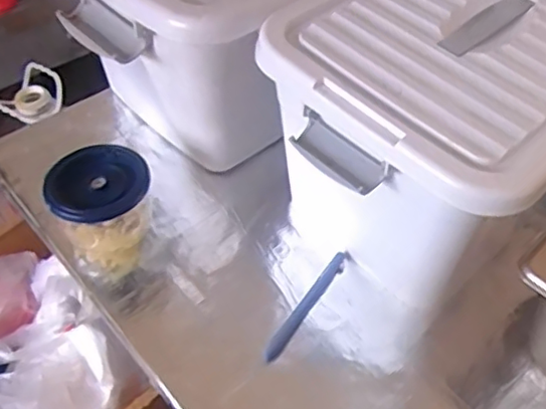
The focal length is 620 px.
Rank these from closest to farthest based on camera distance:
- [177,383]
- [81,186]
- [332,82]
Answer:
[332,82], [177,383], [81,186]

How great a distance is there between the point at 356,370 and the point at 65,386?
0.336 m

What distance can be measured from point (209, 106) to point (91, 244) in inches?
7.54

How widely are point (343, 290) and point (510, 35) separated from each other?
0.302 meters

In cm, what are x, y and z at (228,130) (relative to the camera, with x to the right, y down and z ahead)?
(-4.9, -8.4, 69.5)

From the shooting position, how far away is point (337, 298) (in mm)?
641

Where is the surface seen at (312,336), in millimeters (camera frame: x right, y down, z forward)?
(39, 125, 611)

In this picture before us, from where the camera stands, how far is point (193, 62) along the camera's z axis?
601 millimetres

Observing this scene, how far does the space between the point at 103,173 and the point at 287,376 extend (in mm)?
278

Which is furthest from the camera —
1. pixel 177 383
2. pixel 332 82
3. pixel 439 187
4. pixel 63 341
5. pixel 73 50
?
pixel 73 50

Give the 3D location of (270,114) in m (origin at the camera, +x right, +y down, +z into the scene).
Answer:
(-0.002, -0.100, 0.680)

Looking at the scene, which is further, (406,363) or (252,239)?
(252,239)

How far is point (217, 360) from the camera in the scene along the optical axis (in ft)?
1.955

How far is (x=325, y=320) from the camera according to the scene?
624mm

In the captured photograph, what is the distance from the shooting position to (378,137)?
47.4 cm

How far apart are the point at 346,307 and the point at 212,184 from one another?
0.729 ft

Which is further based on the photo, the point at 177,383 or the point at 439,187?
the point at 177,383

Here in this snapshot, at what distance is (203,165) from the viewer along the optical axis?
2.463ft

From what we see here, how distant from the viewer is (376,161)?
0.495 m

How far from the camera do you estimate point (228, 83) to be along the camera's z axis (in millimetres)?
625

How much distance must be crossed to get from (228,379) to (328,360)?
9.3 centimetres

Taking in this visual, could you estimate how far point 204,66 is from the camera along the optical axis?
598 mm

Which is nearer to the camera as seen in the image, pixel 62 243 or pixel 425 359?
pixel 425 359
